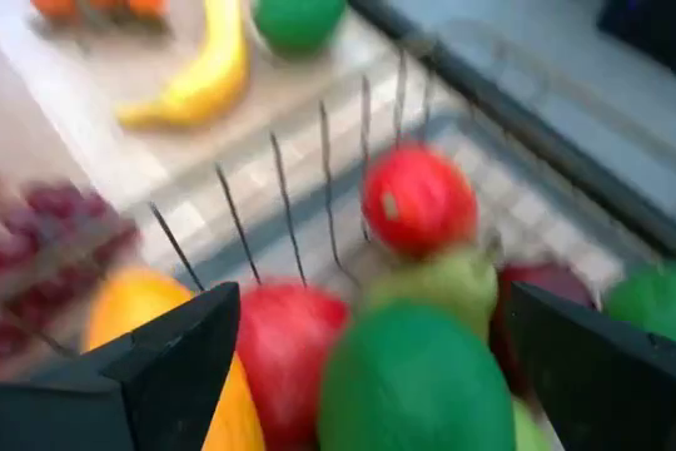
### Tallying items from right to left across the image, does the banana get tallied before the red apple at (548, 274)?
No

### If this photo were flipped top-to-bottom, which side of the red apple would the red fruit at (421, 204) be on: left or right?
Left

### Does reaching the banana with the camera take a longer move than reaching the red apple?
Yes

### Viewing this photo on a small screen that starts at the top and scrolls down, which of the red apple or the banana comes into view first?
The banana

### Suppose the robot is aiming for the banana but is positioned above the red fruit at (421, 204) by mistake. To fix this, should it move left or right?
Left

